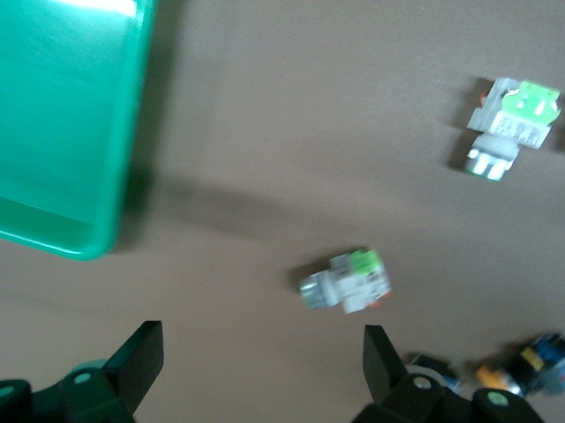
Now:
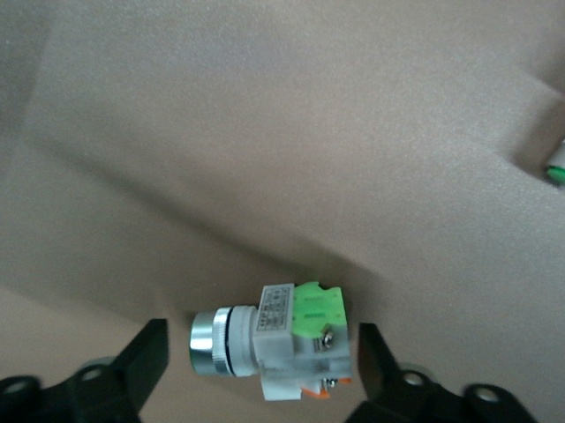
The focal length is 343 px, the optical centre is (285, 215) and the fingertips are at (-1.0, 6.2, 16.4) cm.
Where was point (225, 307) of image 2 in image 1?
[314, 275]
